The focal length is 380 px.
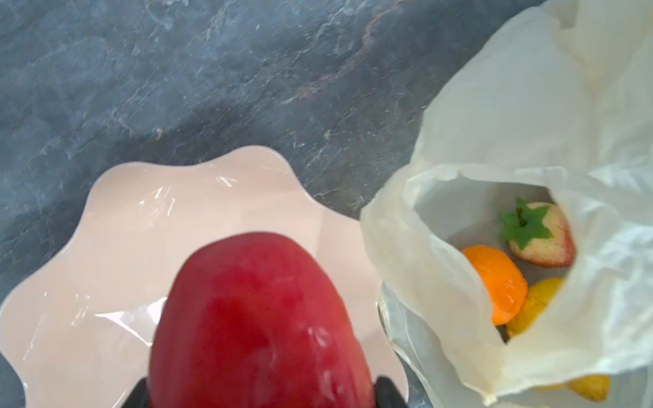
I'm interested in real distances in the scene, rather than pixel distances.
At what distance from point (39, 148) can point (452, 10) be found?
0.383 m

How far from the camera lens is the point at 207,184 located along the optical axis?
0.252 metres

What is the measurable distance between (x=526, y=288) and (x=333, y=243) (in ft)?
0.573

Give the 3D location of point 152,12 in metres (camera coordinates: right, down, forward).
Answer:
(-0.143, -0.147, 0.289)

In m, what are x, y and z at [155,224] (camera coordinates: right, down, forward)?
(-0.120, 0.013, 0.253)

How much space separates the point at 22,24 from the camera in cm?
25.5

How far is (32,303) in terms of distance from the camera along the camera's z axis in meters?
0.204

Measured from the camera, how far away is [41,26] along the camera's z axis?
0.260 m

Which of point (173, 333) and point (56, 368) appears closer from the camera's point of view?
point (173, 333)

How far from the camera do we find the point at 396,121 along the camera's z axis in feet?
1.179

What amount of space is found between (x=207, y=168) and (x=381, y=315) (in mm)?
159

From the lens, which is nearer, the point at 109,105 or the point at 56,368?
the point at 56,368

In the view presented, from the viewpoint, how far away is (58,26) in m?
0.264

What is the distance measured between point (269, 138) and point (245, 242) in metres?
0.248

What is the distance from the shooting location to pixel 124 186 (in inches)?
8.72

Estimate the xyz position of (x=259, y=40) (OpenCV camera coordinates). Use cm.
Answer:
(-5.9, -13.2, 31.9)

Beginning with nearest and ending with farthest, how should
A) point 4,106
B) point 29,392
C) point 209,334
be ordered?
point 209,334
point 29,392
point 4,106

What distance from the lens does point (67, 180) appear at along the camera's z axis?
26.3cm

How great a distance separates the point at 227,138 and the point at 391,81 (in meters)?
0.160

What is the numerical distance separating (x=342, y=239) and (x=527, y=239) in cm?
17.4

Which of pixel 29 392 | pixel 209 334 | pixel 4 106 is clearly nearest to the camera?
pixel 209 334

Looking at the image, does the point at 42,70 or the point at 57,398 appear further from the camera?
the point at 42,70

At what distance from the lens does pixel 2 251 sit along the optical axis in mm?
246
